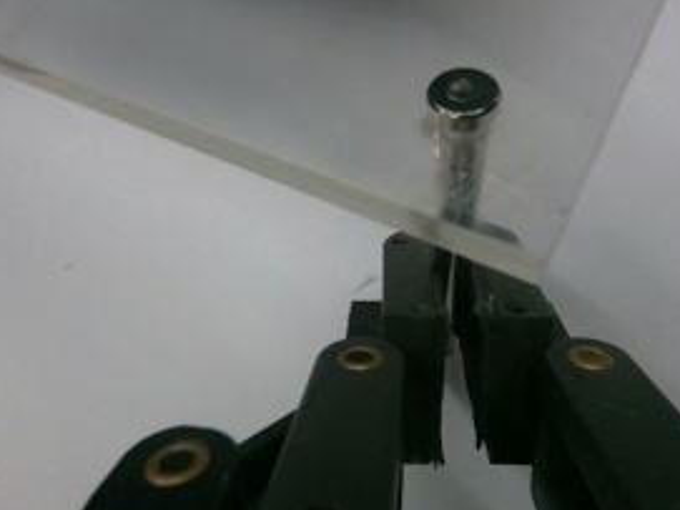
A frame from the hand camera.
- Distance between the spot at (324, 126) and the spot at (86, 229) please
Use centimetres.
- 7.4 cm
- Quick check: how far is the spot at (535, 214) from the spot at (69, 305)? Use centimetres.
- 11.9 cm
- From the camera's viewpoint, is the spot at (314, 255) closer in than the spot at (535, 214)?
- no
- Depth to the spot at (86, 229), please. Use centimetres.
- 15.8 cm
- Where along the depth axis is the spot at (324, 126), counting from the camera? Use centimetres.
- 13.7 cm
